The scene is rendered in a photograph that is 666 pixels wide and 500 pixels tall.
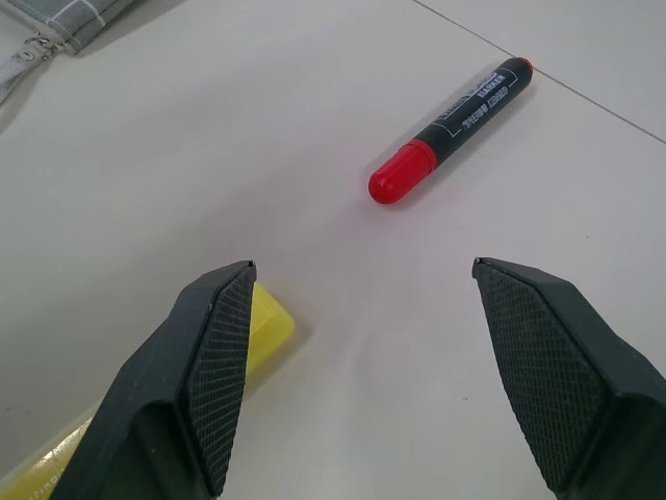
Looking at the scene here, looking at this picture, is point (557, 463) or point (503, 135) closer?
point (557, 463)

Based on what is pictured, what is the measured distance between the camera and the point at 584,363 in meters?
0.061

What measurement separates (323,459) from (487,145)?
17.0cm

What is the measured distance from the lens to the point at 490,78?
0.709 feet

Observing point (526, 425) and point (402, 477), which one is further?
point (402, 477)

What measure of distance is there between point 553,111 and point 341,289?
0.547ft

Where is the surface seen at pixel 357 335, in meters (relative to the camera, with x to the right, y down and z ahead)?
(0.011, 0.032, 0.155)

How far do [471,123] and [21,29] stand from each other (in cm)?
25.2

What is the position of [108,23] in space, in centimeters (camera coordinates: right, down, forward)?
(-13.1, -13.6, 24.4)

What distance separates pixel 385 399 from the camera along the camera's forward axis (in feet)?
0.463

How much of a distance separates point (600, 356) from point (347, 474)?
91 millimetres

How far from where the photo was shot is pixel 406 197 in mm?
194

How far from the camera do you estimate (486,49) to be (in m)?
0.260

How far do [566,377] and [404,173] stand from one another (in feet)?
0.428

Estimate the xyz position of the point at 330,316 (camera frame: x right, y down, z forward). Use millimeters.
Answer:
(1, 25, 159)

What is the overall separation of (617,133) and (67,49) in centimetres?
30.8

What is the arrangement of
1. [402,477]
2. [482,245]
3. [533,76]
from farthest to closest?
[533,76]
[482,245]
[402,477]

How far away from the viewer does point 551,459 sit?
0.071 metres

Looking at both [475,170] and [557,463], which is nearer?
[557,463]

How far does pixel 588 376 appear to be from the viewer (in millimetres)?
60

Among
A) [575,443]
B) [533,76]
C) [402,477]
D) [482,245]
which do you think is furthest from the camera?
[533,76]

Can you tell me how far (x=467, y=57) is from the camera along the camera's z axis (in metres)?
0.254

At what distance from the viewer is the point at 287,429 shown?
0.438 feet
